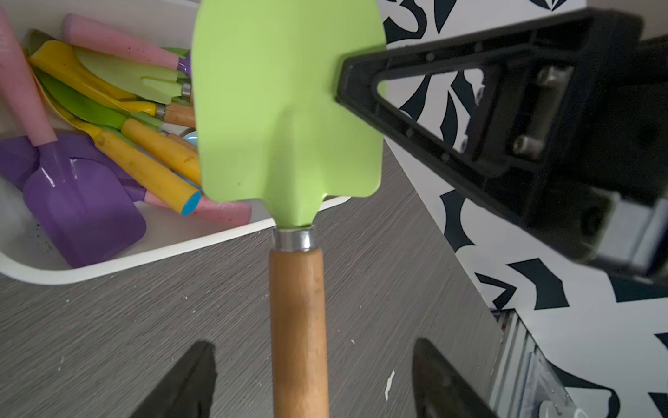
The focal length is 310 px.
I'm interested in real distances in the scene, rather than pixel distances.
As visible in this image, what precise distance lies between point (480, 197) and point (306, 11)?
0.289ft

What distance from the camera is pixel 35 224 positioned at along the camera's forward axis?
9.28 inches

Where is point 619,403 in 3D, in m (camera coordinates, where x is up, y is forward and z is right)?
(-0.330, 0.648, 0.516)

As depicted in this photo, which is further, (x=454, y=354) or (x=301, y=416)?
(x=454, y=354)

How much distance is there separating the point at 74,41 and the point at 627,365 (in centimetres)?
90.8

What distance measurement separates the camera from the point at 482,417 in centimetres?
7.1

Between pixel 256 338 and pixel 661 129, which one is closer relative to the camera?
pixel 661 129

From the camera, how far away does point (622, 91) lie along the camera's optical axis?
99 mm

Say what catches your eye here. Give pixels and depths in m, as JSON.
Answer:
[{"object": "storage box", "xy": [122, 265], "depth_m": 0.210}]

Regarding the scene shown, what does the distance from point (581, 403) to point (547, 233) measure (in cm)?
80.3

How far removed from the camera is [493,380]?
571 mm

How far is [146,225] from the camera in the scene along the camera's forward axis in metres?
0.291

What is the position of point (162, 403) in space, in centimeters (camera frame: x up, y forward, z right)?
(-4.0, 6.9, -3.8)

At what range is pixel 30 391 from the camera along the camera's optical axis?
0.699 ft

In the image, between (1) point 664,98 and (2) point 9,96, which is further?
(2) point 9,96

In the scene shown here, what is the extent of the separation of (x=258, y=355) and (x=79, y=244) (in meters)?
0.192

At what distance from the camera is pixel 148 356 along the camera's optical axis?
264 millimetres

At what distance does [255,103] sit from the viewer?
11.3 centimetres
